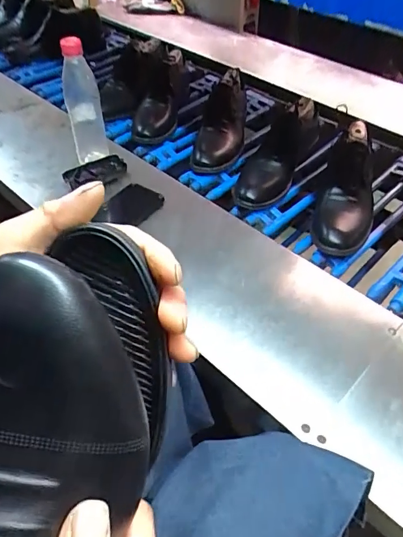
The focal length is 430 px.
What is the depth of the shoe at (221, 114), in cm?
89.2
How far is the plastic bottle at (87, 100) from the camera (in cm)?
73.5
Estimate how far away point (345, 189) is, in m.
0.706
